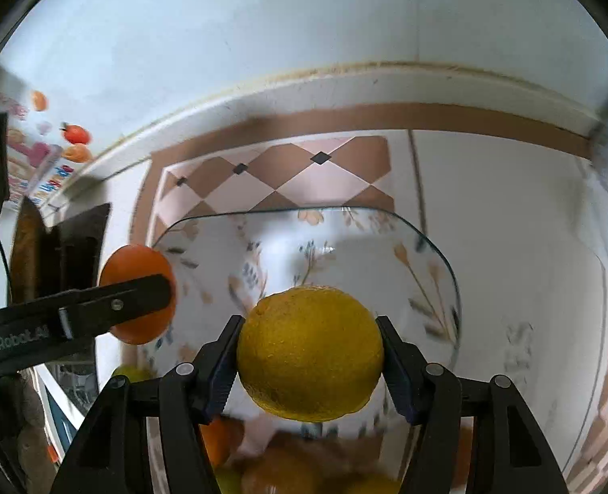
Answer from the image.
(1) Which sits closer to the camera, pixel (381, 49) or the lemon @ (309, 353), in this frame?
Solution: lemon @ (309, 353)
(2) Is pixel (256, 282) less than 70 millimeters away from where the picture was taken? Yes or no?
Solution: No
(3) what is distance between pixel (346, 334) and the lemon @ (309, 353)
Use mm.
Solution: 15
(4) What is the depth separation between pixel (346, 334) and pixel (226, 152), the farther of the two (mm)?
Solution: 161
(5) I need the actual distance from pixel (394, 358) to pixel (256, 282), not the on-screen one. Use mm.
Solution: 126
(6) What's the length of the vector from pixel (381, 49) to pixel (443, 230) (mm)?
Solution: 164
(7) Work out how far pixel (192, 120) is from the camera's viewpoint. Use mm.
Solution: 235
(8) From the camera's point of view, which is nearer: pixel (443, 230) or pixel (394, 358)?
Solution: pixel (394, 358)
